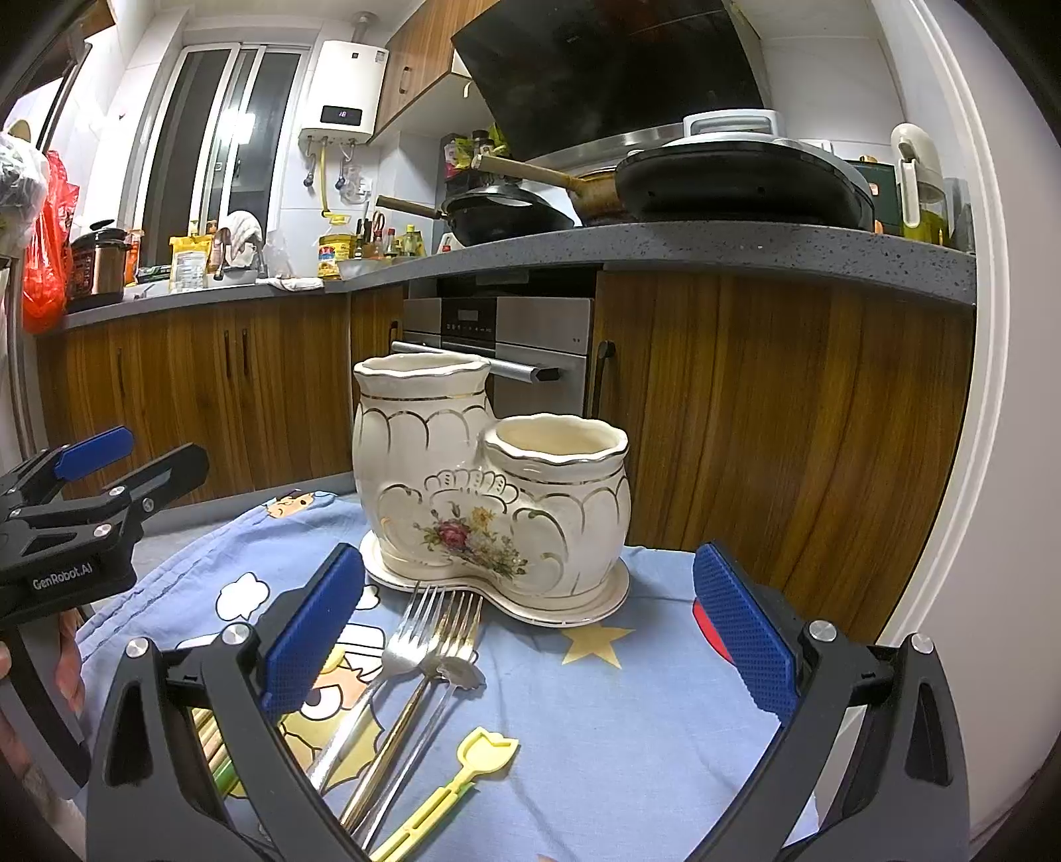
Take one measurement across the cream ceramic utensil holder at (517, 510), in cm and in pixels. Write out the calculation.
Real size ≈ 15.7 cm
Edges: (357, 487), (629, 490)
Apparent size = √((629 − 357)² + (490 − 487)²) = 272 px
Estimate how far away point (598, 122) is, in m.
0.917
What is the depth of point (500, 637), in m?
0.227
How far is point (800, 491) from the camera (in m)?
0.328
